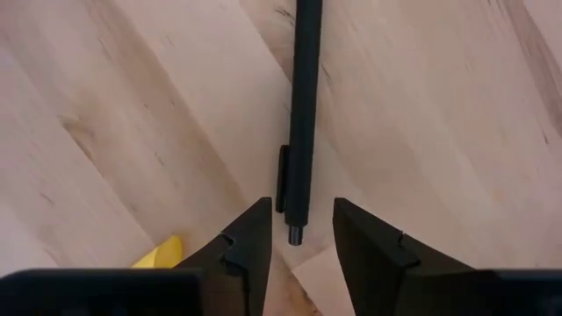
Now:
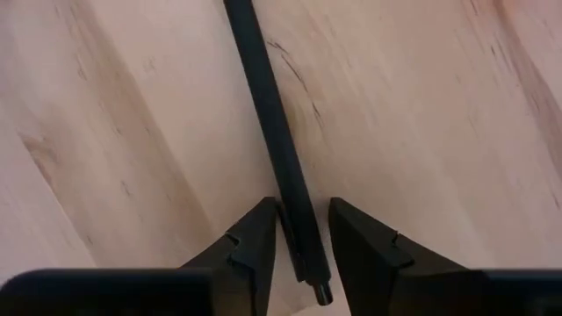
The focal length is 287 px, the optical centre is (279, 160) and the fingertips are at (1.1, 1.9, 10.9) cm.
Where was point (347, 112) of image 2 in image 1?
[356, 75]
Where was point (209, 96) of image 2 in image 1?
[232, 68]
